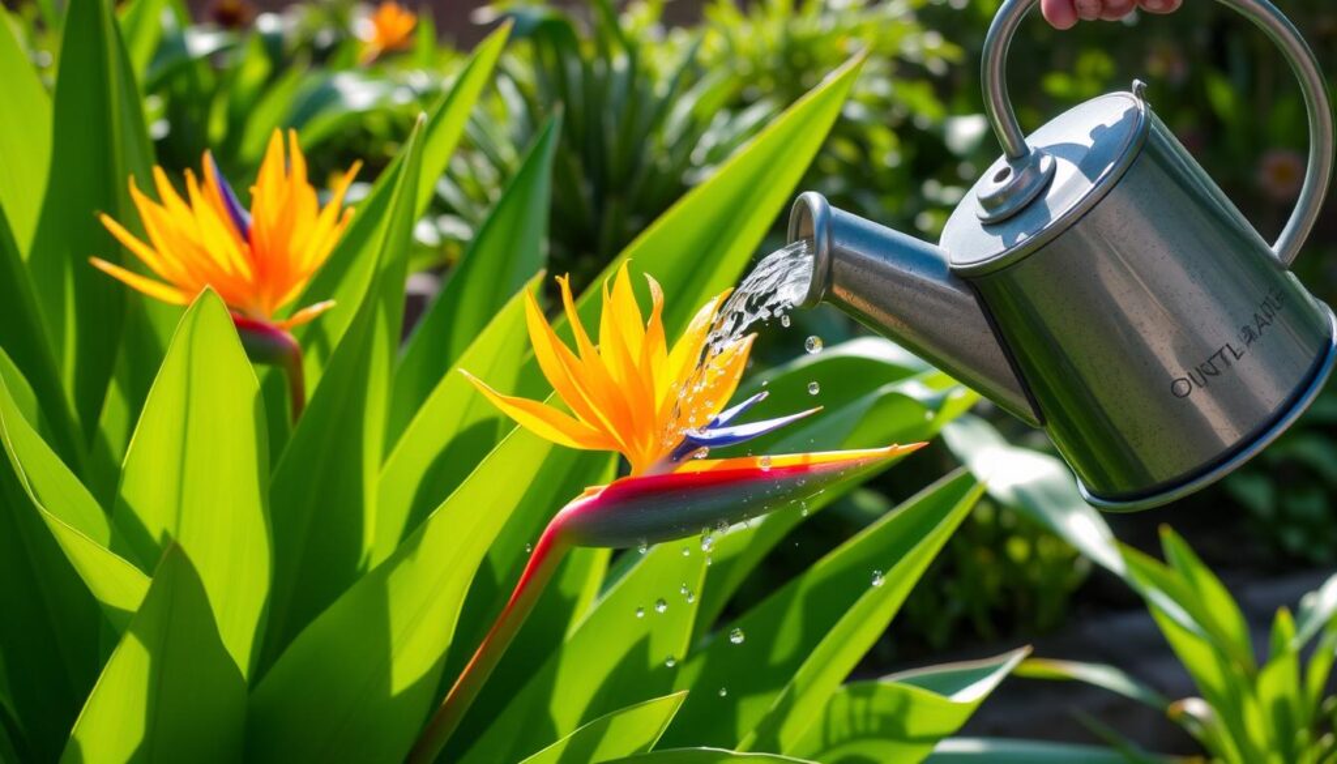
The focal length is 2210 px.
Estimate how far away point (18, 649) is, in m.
1.302
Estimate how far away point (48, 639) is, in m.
1.311
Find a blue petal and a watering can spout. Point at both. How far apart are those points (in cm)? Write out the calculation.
Blue petal: at (733, 432), depth ≈ 108.1 cm
Watering can spout: at (906, 298), depth ≈ 113.6 cm
Difference across the image ≈ 11.3 cm
Depth difference = 113.6 - 108.1 = 5.5 cm
Total distance = √(difference across the image² + depth difference²) = √(11.3² + 5.5²) = 12.6 cm
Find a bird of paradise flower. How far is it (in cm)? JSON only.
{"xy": [239, 248], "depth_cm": 137.3}
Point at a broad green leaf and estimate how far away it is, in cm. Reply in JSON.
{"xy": [341, 440], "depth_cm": 135.0}
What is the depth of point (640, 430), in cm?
108.8
